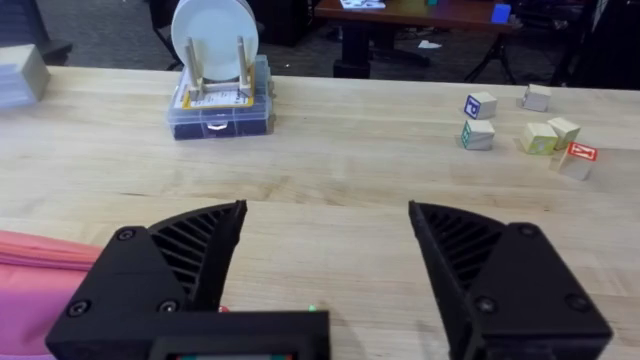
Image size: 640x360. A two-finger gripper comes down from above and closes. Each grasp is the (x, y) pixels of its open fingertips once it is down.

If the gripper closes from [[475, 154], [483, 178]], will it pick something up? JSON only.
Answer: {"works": false, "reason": "misses"}

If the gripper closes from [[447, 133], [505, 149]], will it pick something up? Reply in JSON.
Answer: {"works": true}

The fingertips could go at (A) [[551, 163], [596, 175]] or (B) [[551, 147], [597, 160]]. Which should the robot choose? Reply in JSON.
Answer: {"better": "A", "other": "slips"}

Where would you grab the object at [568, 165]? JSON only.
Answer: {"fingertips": [[549, 159], [597, 173]]}

